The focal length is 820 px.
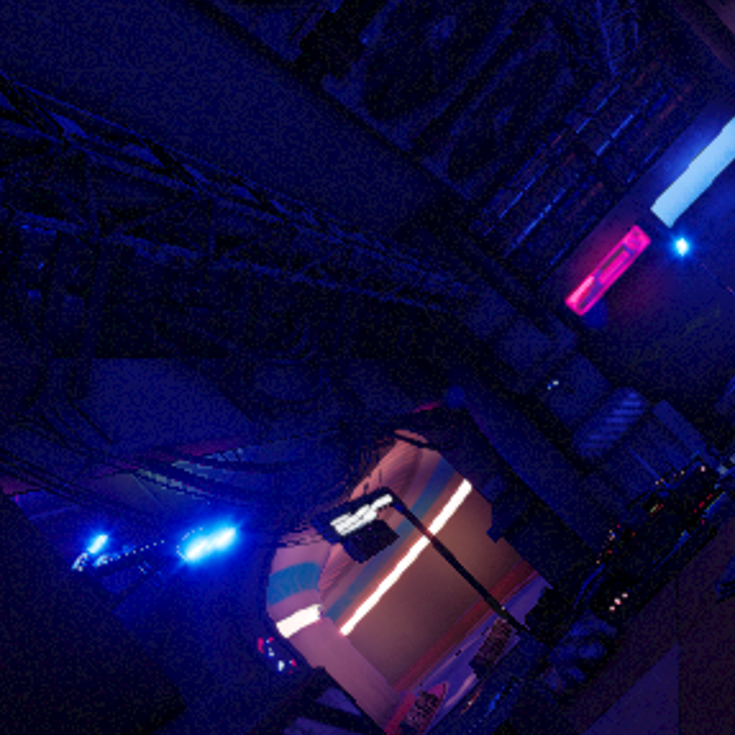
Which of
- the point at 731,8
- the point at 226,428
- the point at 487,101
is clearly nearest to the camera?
the point at 226,428

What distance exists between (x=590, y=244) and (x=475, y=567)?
43.2 m

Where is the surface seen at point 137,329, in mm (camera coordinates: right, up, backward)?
(-3848, 684, -15304)

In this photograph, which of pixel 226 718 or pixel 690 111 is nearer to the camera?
pixel 226 718

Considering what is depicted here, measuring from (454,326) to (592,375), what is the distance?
5.09 m

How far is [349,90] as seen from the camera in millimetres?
16189

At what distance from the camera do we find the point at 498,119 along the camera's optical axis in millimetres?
22634

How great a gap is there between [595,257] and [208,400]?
17.7m

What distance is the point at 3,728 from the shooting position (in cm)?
406

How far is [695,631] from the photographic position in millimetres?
13073

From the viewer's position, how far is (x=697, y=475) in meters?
19.2

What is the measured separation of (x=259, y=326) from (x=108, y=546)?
19395 millimetres

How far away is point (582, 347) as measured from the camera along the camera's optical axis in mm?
30471

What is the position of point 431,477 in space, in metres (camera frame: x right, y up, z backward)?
(5.16, -8.13, -60.95)

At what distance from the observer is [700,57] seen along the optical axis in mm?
26480

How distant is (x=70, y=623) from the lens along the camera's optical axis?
480 centimetres

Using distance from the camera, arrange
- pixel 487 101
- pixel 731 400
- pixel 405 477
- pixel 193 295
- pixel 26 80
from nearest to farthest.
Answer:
pixel 26 80 < pixel 193 295 < pixel 487 101 < pixel 731 400 < pixel 405 477

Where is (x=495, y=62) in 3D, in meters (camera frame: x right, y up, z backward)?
(3.33, 7.70, -20.34)

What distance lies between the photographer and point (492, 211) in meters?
28.2

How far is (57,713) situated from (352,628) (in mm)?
77835

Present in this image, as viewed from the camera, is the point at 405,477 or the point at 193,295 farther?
the point at 405,477

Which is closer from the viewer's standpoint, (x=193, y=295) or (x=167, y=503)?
(x=193, y=295)

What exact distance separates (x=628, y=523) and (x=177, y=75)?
560 inches
